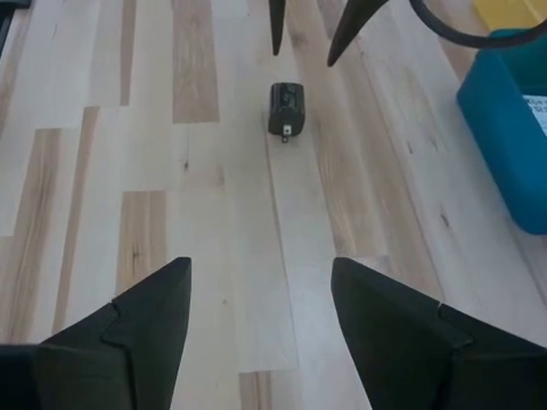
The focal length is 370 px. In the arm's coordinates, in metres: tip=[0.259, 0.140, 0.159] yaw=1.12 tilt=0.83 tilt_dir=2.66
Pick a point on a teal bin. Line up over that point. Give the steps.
Teal bin: pixel (544, 67)
Where the gripper would land: (235, 344)
Error right in the image: about 0.316 m
Error up in the image: about 0.264 m
Image right, in the arm's axes = (cos(yaw), sin(yaw)) = (cos(1.12), sin(1.12)) = (0.436, 0.900)
Image up, in the arm's axes = (-sin(yaw), cos(yaw)) = (-0.900, 0.436)
Move = error right * image right + error up * image up = 0.316 * (0.436, 0.900) + 0.264 * (-0.900, 0.436) = (-0.100, 0.400) m
Target = tip + move = (0.259, 0.140) + (-0.100, 0.400) = (0.159, 0.540) m
Distance to move = sqrt((-0.100)^2 + 0.400^2) = 0.412 m
Lined up already (within 0.02 m)? 0.412 >= 0.02, so no
